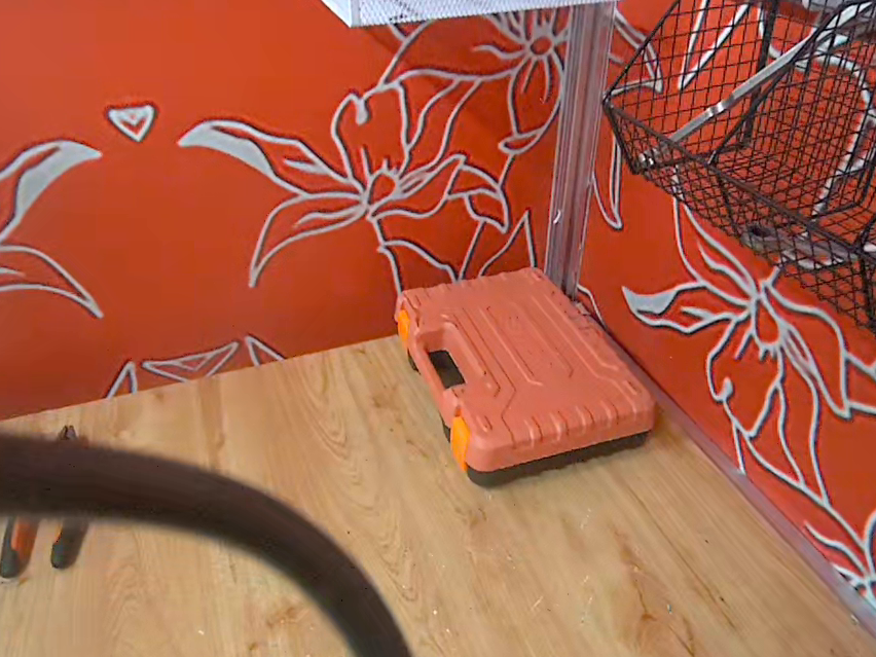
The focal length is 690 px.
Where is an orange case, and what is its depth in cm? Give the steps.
Location: (550, 394)
Endpoints: (430, 386), (618, 351)
Apparent size = sqrt((618 - 430)^2 + (386 - 351)^2) = 191 px
Actual size ≈ 19.5 cm
Depth = focal length * actual size / apparent size = 690 * 19.5 / 191 = 70.4 cm
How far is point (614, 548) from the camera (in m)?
0.59
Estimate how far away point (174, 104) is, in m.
0.66
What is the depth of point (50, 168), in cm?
65.5
